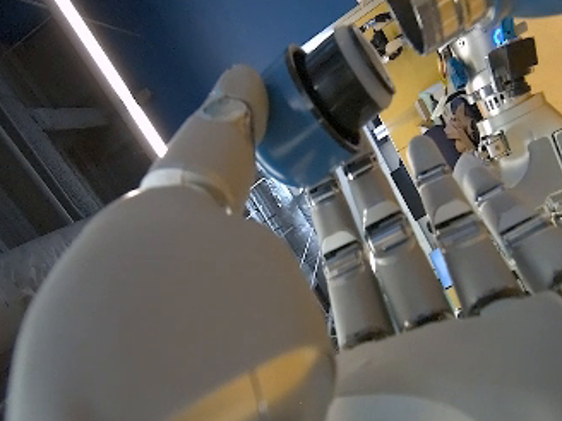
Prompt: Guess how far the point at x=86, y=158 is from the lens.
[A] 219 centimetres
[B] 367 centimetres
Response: B

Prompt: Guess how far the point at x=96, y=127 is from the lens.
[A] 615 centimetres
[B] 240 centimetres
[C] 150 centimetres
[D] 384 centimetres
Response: D

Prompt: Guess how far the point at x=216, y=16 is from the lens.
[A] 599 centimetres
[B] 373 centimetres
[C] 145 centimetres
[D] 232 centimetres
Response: B

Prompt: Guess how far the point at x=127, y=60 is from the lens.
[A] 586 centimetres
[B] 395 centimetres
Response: B

